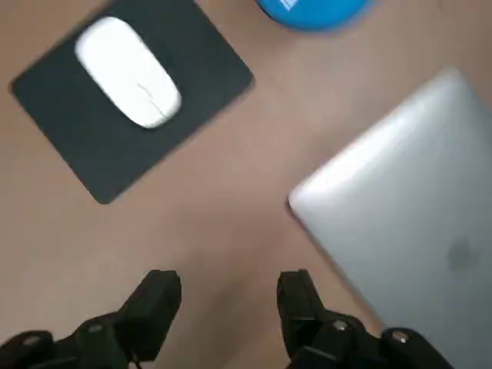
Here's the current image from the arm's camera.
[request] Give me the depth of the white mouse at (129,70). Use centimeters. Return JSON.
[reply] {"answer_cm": 28.3}
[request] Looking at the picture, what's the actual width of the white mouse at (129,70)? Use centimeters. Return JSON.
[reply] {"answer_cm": 6.1}
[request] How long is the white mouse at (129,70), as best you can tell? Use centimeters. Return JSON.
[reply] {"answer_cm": 11.3}
